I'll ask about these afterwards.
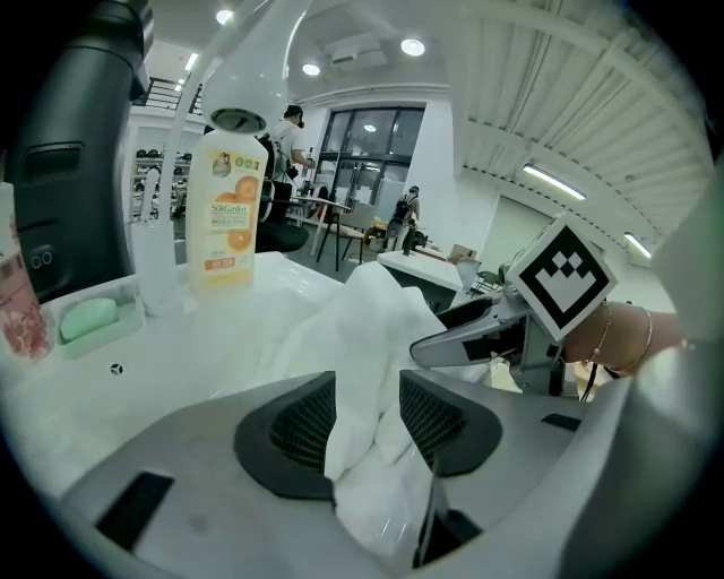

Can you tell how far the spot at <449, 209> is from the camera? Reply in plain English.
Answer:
About 381.2 cm.
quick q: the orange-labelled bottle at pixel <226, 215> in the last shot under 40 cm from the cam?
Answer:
Yep.
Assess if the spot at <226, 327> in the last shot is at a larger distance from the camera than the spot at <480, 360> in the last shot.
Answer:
Yep.
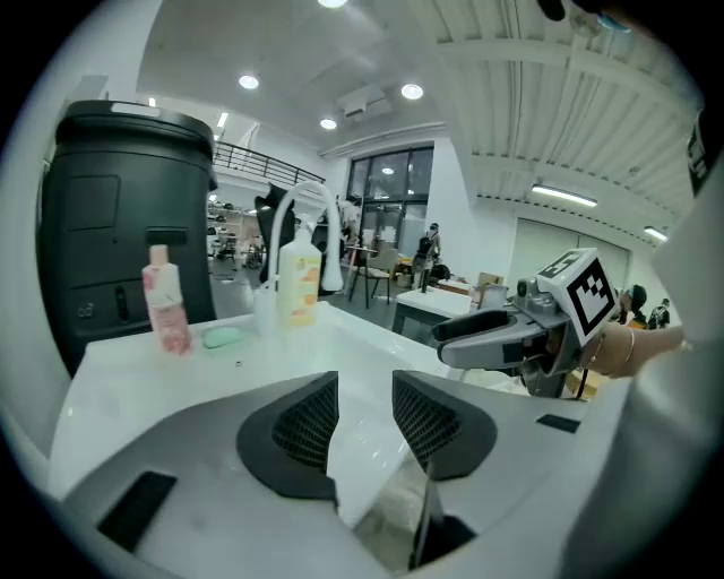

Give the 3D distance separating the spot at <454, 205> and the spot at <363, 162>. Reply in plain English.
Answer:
392.2 cm or so.
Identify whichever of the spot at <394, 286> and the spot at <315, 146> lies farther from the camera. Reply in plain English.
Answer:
the spot at <315, 146>
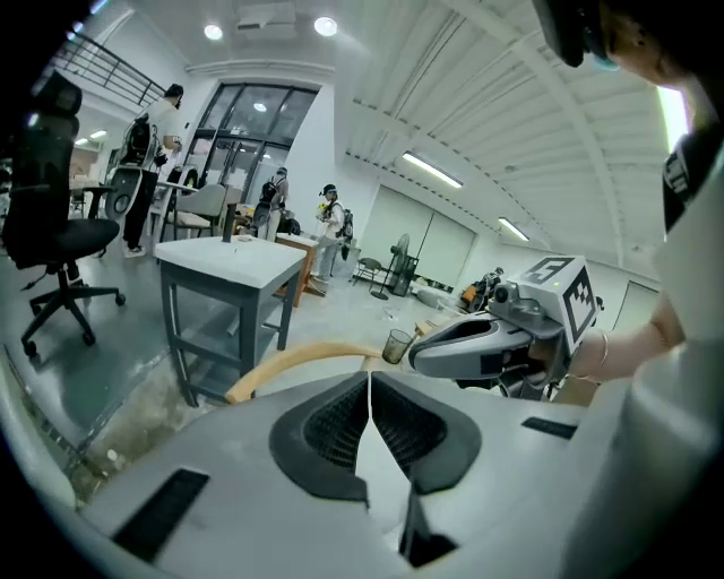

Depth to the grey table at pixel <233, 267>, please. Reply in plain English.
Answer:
Somewhere near 41.6 cm.
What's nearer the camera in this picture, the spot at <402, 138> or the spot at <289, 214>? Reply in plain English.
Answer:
The spot at <402, 138> is closer to the camera.
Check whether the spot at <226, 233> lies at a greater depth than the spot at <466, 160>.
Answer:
Nope.
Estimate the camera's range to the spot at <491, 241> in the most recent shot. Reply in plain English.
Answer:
Its depth is about 509.1 cm.
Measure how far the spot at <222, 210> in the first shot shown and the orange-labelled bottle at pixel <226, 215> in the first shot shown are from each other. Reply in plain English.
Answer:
Roughly 0.8 cm.
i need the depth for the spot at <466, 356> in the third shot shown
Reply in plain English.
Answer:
12.2 cm from the camera.
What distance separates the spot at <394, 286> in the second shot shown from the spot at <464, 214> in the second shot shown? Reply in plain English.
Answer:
They're about 269.4 cm apart.
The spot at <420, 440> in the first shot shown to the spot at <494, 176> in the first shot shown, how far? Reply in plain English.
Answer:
The distance is about 518.9 cm.
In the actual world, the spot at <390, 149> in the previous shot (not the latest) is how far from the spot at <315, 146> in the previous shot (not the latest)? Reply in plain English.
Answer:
Best guess: 297.6 cm.
